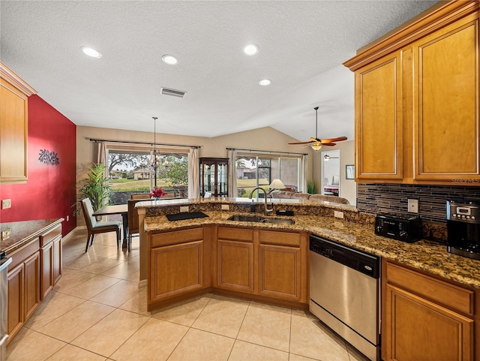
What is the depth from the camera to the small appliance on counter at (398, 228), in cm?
163.4
